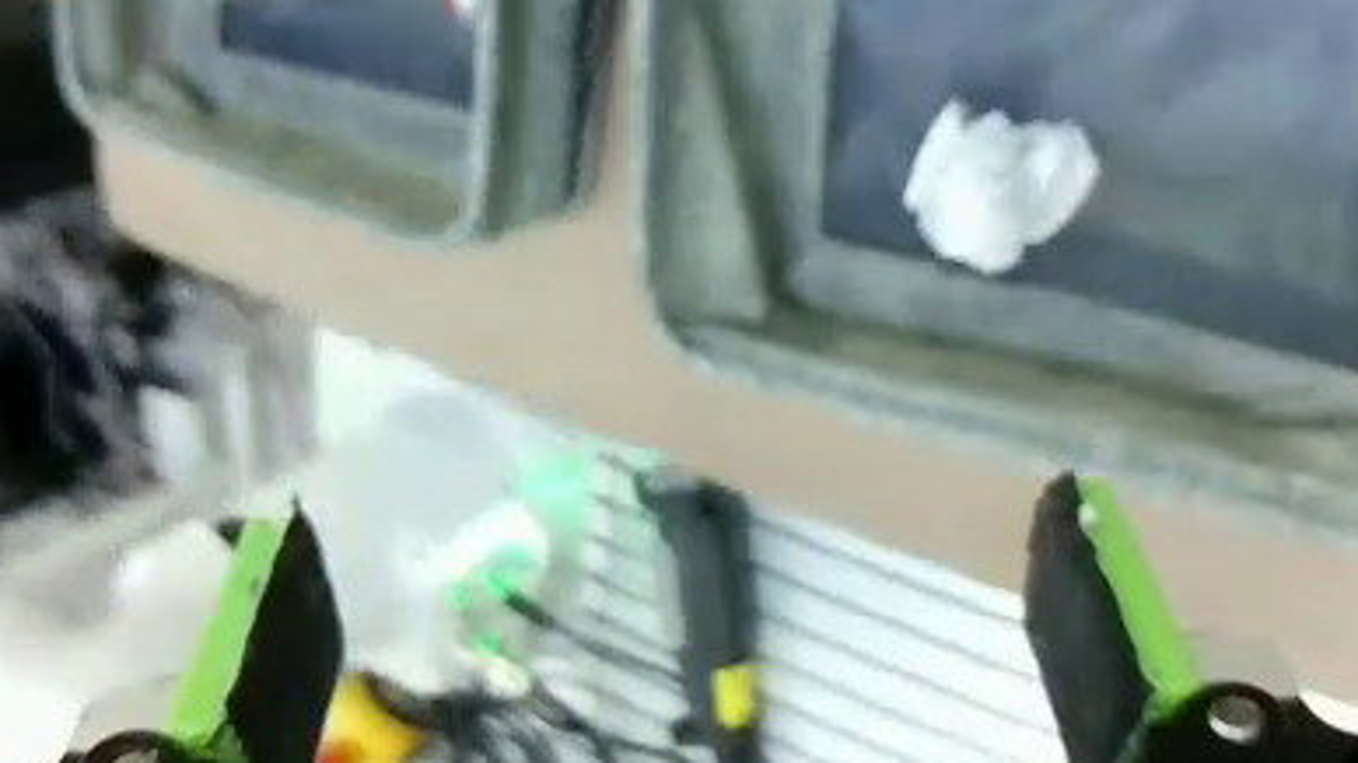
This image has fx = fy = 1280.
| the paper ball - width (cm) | 5.6 |
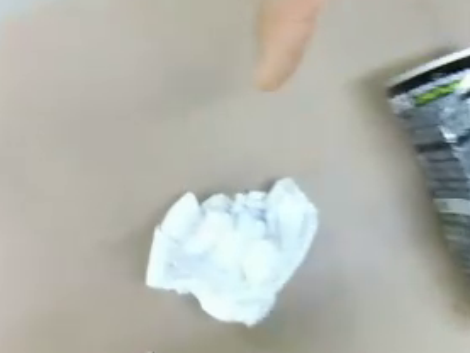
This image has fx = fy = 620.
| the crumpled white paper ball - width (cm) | 5.2 |
